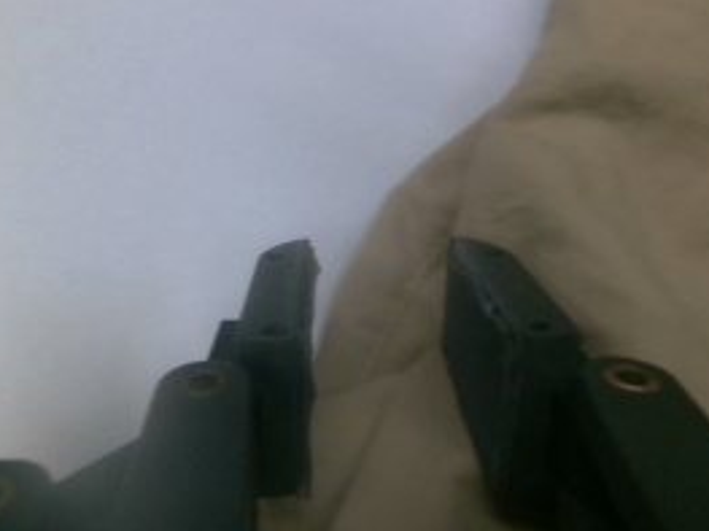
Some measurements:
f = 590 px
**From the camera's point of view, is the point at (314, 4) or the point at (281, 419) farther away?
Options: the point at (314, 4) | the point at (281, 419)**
the point at (314, 4)

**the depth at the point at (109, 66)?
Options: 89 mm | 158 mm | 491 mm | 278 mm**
158 mm

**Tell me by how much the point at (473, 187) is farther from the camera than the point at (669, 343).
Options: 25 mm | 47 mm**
25 mm

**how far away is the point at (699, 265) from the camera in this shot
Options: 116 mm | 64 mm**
116 mm

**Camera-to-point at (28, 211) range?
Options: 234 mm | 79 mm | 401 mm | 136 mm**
136 mm

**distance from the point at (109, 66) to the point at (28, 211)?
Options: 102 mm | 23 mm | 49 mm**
49 mm

